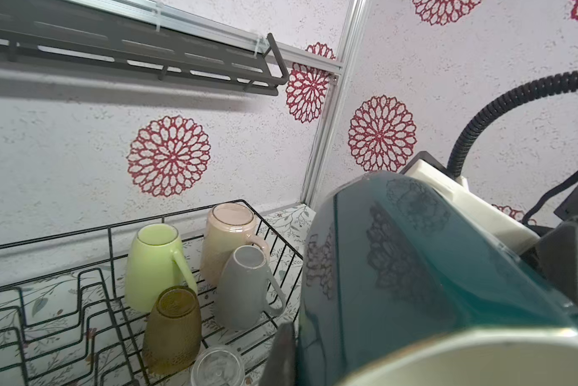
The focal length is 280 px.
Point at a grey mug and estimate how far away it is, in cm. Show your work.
Position in the image: (241, 301)
Endpoints: (229, 259), (256, 321)
Apparent size = sqrt((256 - 229)^2 + (321 - 259)^2) = 68 px
Actual size ≈ 11.0 cm
Depth = focal length * actual size / apparent size = 280 * 11.0 / 68 = 45.3 cm
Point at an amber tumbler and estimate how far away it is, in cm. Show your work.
Position in the image: (171, 345)
Endpoints: (146, 326), (200, 335)
Apparent size = sqrt((200 - 146)^2 + (335 - 326)^2) = 55 px
Actual size ≈ 6.6 cm
Depth = focal length * actual size / apparent size = 280 * 6.6 / 55 = 33.6 cm
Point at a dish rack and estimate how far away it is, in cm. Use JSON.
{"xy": [37, 364], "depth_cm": 35.4}
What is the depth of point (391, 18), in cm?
73.6
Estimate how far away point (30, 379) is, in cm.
33.9
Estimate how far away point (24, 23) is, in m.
0.317
